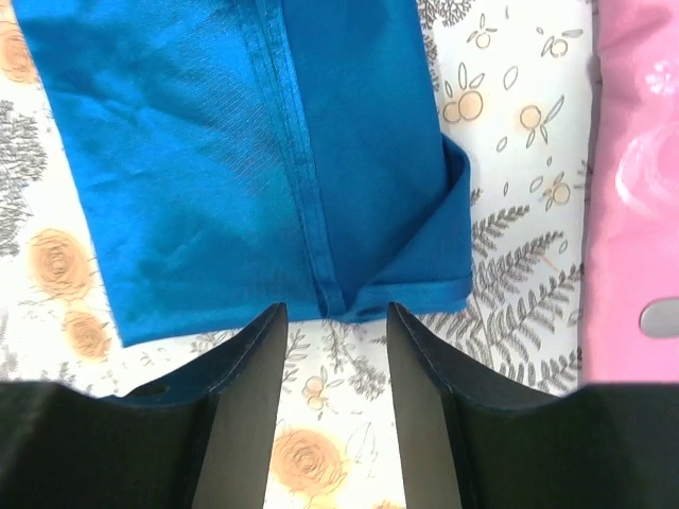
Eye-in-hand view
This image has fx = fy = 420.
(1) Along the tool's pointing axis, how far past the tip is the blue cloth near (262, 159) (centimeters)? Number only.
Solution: 7.2
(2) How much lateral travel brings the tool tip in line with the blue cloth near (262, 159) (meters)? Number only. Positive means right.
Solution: -0.034
